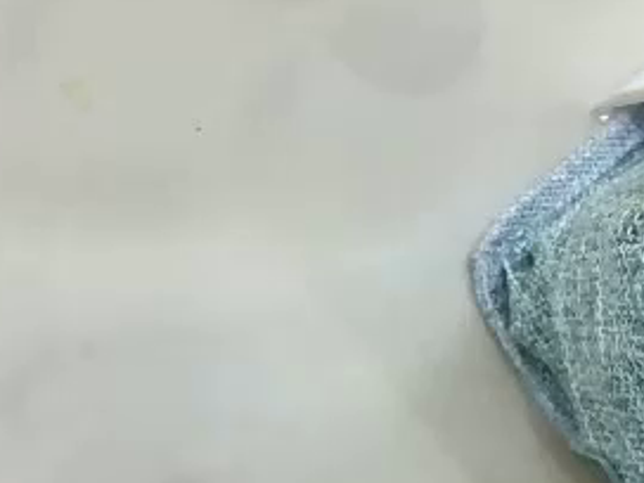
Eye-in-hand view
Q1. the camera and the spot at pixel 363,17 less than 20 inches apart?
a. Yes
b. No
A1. a. Yes

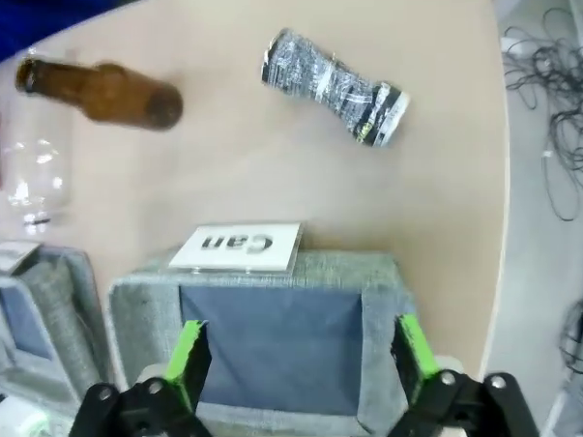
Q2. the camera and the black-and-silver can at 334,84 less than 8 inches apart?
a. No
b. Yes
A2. a. No

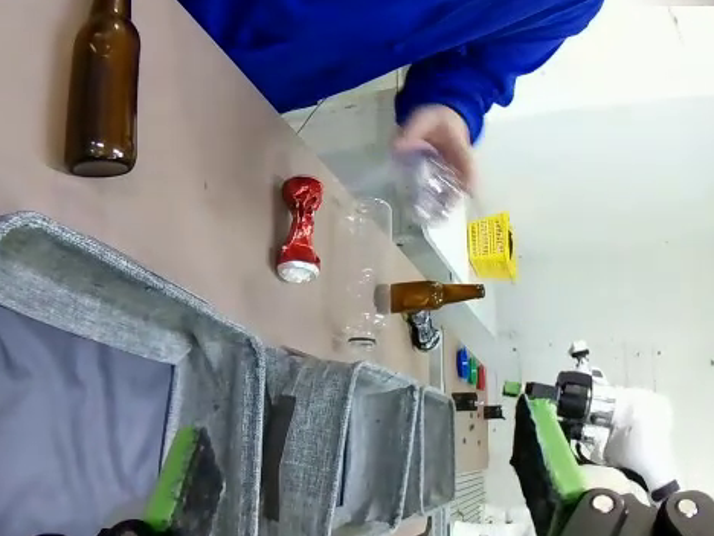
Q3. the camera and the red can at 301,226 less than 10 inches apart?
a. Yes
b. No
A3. b. No

